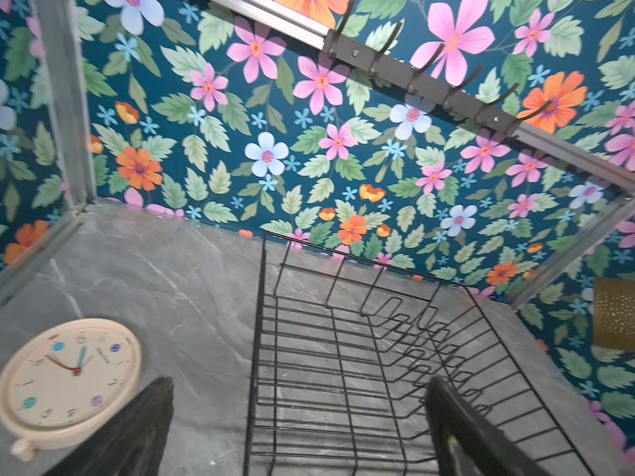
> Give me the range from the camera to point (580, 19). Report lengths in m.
About 0.474 m
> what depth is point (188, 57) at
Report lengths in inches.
About 17.4 in
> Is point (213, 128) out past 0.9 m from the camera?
Nope
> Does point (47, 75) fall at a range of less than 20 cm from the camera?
Nope
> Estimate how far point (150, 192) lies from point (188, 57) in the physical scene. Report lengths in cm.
About 27.1 cm
